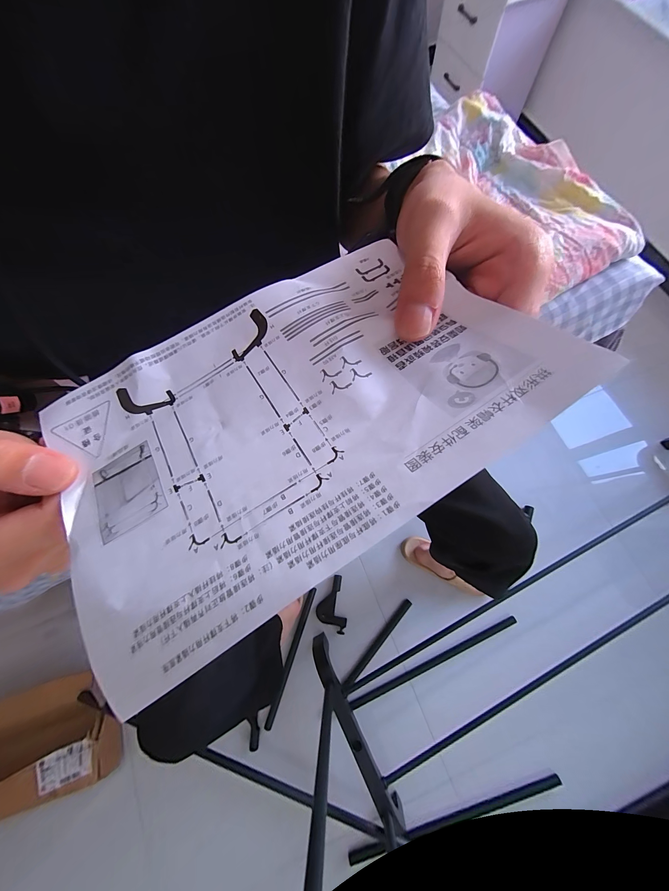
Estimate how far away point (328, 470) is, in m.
0.102
